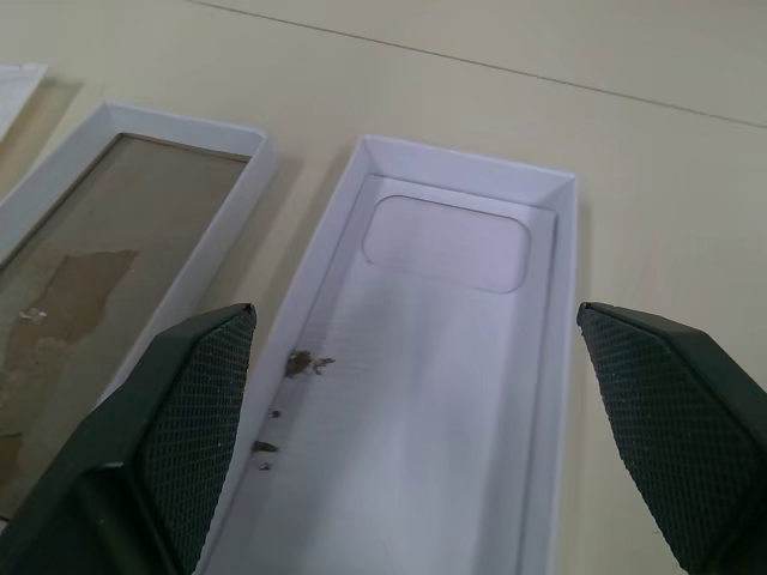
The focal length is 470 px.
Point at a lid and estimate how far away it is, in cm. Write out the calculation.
Position in the image: (445, 361)
Edges: (262, 352), (569, 381)
Apparent span = √((569 - 262)² + (381 - 352)²) = 308 px
Physical span ≈ 11.0 cm
Depth = focal length · physical span / apparent span = 470 · 11.0 / 308 = 16.8 cm
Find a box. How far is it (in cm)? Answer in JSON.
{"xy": [108, 300], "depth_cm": 19.9}
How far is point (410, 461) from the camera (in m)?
0.161
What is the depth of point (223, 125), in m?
0.235
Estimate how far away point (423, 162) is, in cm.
22.5
